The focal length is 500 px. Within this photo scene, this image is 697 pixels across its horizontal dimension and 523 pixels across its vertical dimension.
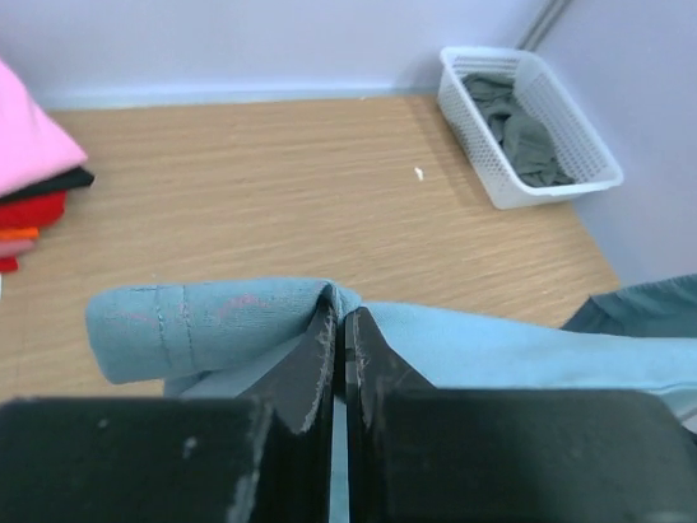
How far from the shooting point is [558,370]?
0.217 meters

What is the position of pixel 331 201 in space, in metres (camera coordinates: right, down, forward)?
(-0.026, -0.094, 0.783)

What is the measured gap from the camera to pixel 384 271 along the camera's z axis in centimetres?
74.7

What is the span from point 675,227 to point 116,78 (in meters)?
0.935

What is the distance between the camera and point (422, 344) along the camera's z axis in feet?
0.610

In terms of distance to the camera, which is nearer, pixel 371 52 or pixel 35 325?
pixel 35 325

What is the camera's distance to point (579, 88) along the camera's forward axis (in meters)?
0.947

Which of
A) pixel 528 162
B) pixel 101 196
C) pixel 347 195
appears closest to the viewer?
pixel 101 196

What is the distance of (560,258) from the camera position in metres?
0.877

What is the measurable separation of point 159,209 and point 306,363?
646 mm

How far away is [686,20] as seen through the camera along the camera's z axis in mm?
763

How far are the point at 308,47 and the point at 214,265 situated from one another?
411 millimetres

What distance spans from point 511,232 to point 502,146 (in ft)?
0.536

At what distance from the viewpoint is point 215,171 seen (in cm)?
74.5

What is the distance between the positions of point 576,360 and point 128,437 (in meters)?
0.221

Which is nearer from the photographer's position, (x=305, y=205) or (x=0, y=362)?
(x=0, y=362)

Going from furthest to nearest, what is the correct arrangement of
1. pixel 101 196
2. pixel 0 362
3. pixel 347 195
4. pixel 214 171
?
pixel 347 195, pixel 214 171, pixel 101 196, pixel 0 362

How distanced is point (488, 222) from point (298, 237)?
1.136 feet

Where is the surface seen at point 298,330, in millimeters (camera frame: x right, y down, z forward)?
(-15, 20, 150)

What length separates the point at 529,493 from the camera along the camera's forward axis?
0.099 feet

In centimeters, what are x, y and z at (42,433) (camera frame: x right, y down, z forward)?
(-2.0, 1.1, 3.2)

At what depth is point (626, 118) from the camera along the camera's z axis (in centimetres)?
87.6

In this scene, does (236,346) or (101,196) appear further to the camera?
(101,196)
